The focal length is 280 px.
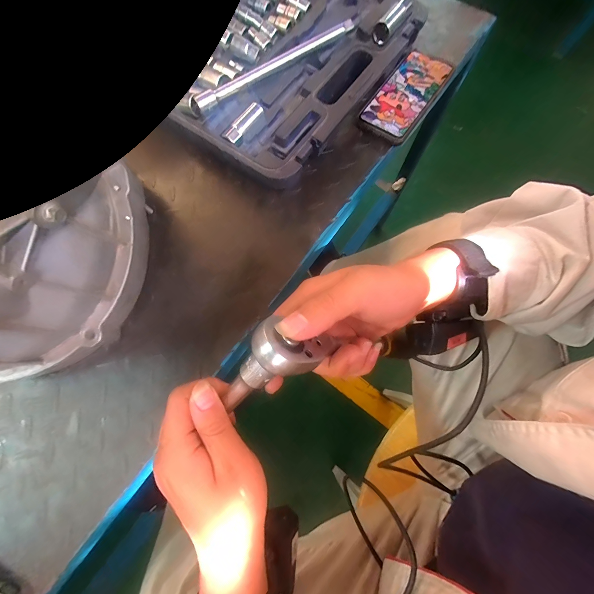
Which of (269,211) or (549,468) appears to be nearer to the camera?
(549,468)

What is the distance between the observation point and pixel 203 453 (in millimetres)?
197

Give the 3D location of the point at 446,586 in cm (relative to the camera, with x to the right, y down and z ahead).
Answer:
(12.5, 24.1, 23.4)

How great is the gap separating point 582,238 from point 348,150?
11.29 inches

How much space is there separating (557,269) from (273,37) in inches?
18.14

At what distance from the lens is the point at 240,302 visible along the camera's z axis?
349mm

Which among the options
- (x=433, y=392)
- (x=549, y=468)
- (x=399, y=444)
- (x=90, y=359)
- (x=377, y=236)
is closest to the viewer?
(x=549, y=468)

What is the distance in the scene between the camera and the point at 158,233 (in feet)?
1.215

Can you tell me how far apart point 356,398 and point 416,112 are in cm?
82.0

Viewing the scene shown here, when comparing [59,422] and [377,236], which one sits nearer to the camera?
[59,422]

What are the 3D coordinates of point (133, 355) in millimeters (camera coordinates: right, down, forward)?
(-196, 70, 337)

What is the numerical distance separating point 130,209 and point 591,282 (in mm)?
450

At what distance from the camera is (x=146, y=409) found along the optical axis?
0.322 m

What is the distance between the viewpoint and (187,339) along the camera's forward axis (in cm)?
34.4

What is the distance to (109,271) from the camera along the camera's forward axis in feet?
0.980

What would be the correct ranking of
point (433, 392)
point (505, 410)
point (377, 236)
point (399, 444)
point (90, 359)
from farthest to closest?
point (377, 236)
point (399, 444)
point (433, 392)
point (90, 359)
point (505, 410)

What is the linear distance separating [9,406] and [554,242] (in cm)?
57.1

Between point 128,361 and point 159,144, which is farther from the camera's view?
point 159,144

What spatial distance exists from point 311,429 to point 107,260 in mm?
864

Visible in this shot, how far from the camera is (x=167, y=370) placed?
1.099 ft

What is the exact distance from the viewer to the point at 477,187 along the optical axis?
1442 millimetres

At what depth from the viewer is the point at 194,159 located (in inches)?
15.99

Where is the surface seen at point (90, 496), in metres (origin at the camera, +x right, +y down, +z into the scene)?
(-0.219, 0.211, 0.298)
